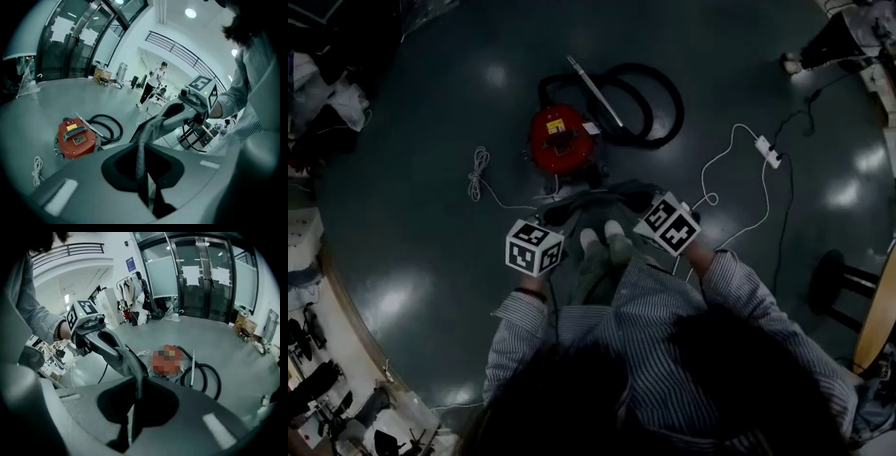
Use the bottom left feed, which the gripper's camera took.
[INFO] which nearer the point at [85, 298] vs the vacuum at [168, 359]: the vacuum at [168, 359]
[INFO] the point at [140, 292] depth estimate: 1.64 metres
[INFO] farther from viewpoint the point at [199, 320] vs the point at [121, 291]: the point at [121, 291]
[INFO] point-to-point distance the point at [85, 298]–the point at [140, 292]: 6.18 metres
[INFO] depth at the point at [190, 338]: 1.10 metres
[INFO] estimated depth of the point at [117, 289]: 1.99 metres
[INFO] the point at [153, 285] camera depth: 1.81 metres
